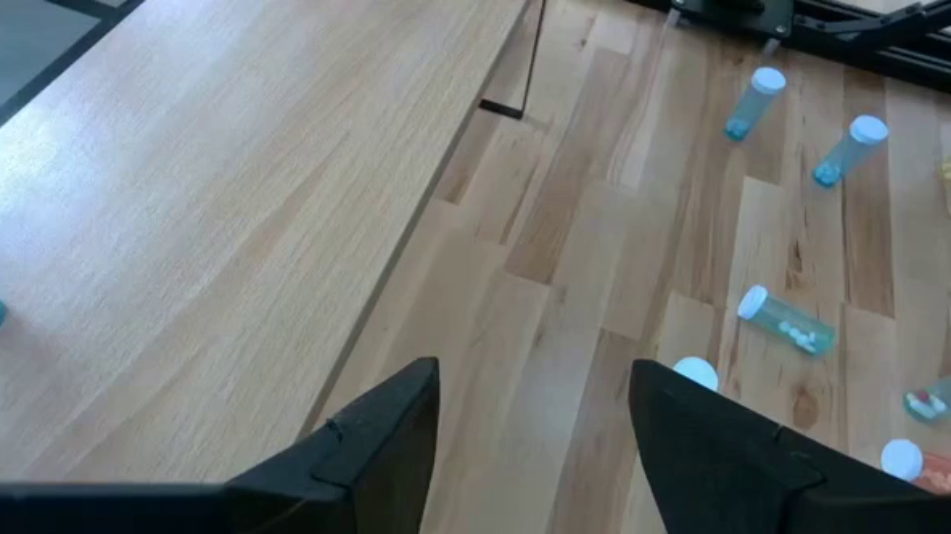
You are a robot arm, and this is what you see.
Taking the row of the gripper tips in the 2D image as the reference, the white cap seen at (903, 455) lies below it.
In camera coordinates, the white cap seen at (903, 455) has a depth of 34cm.
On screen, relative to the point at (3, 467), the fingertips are higher.
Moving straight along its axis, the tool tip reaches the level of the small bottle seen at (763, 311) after 26cm.
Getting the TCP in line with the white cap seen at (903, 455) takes 26cm right and 16cm down.
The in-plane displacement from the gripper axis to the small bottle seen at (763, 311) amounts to 18cm right and 9cm down.
